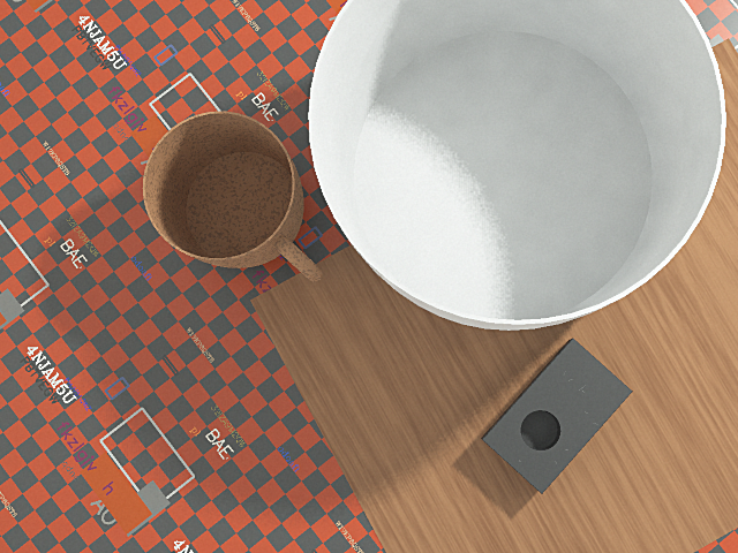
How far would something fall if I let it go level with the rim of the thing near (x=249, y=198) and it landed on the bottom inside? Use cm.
8.1
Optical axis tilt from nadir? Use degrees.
8
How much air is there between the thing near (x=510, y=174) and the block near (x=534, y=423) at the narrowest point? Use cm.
1.4
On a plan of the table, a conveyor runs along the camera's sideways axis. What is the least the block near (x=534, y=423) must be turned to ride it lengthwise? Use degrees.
47
